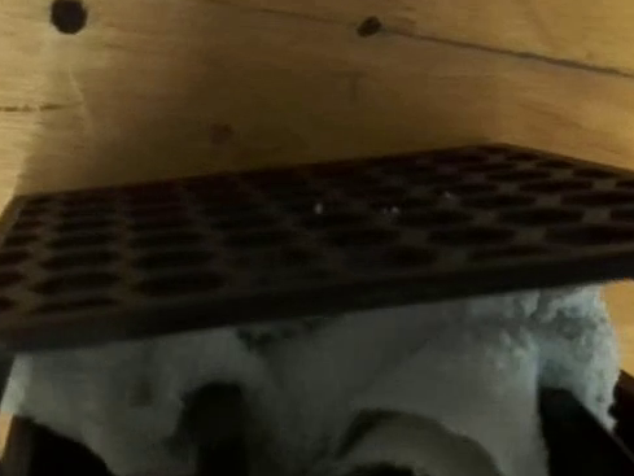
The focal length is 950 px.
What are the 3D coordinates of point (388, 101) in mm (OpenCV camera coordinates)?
(18, -36, 263)

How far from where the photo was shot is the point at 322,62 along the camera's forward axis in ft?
0.842

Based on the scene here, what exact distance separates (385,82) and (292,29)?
29 mm

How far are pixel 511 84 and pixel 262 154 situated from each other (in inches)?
2.77

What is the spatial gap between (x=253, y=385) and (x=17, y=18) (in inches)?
4.73

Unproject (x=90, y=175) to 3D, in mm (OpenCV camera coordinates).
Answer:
(-60, -17, 249)

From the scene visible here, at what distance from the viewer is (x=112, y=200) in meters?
0.222

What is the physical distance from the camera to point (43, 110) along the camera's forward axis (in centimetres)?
24.4

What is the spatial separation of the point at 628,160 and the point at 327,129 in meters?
0.087

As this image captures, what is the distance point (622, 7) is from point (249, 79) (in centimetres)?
10.3

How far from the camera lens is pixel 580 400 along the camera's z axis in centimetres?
16.1

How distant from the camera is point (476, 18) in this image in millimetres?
264

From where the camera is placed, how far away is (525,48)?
0.268 m

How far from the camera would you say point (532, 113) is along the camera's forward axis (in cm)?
27.2

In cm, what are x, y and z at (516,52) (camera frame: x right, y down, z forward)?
(5.3, -4.9, 26.8)

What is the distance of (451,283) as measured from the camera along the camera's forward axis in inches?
5.30

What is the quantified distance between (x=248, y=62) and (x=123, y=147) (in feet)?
0.129

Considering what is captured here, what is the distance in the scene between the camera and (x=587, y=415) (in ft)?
0.506
